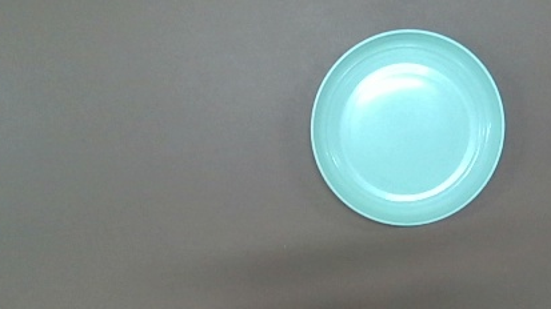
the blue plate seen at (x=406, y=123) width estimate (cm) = 19.5
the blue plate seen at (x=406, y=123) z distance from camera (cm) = 54.1
